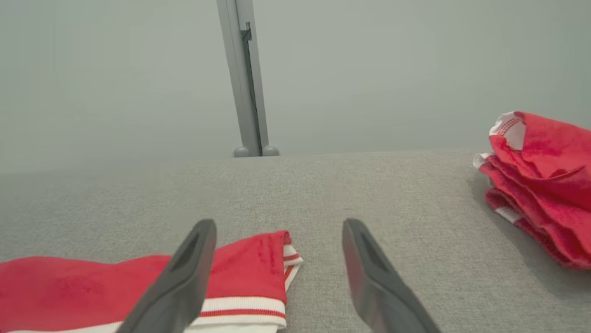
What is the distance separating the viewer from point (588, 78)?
65.6 cm

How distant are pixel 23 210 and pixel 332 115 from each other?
0.57m

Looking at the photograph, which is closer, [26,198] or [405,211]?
[405,211]

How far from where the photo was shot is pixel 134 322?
0.06 metres

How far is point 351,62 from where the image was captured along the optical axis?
2.188ft

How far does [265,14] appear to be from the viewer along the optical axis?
2.085 feet

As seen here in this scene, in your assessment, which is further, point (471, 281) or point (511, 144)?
point (511, 144)

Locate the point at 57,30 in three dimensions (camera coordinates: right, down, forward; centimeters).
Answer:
(-51.8, -29.6, 66.2)

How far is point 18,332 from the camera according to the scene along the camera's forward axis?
152 mm

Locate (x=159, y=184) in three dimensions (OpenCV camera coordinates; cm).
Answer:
(-16.1, 2.1, 35.6)

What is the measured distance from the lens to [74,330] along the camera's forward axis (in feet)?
0.54

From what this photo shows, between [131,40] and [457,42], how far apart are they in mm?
660

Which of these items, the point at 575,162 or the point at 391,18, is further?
the point at 391,18

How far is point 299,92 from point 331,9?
0.16 meters

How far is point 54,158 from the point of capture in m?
0.80

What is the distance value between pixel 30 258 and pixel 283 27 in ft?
1.88

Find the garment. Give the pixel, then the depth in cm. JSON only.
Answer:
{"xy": [57, 295], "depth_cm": 18.8}

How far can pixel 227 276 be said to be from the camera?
0.20m
